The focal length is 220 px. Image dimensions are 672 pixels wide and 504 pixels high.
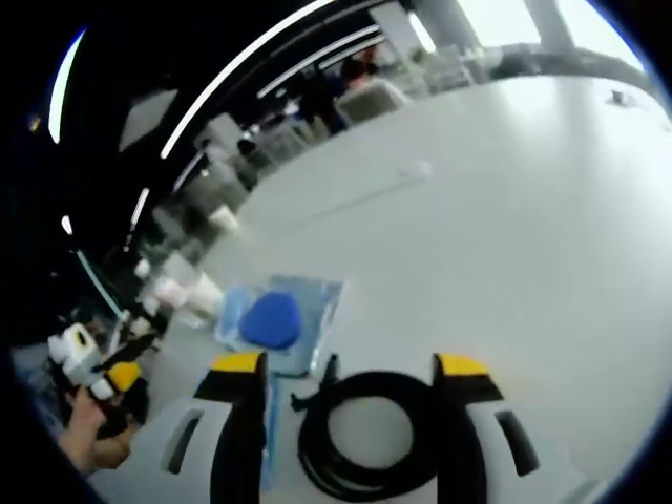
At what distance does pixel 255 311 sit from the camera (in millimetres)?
276

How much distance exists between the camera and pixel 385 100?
1.319m

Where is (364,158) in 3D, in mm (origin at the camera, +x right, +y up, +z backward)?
(44, 223, -478)

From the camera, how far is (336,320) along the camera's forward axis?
0.713 ft

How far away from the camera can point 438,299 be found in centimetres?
17.5

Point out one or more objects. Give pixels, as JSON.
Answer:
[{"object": "coiled black cable", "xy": [361, 436]}]

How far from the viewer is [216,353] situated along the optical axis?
28.3 centimetres

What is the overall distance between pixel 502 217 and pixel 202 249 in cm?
272.8

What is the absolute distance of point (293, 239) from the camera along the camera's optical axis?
38.2cm

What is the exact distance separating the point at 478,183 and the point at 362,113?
1578 millimetres

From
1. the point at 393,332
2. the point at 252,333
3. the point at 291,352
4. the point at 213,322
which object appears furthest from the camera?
the point at 213,322

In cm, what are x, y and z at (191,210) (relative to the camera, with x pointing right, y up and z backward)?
(-340.0, 98.7, -401.1)

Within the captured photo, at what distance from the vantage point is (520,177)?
0.203 metres

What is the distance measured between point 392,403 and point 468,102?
0.695 metres

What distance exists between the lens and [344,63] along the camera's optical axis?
120.2cm

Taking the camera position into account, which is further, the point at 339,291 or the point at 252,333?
the point at 252,333

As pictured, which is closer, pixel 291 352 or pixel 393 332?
pixel 393 332

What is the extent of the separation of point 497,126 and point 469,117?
0.340 ft
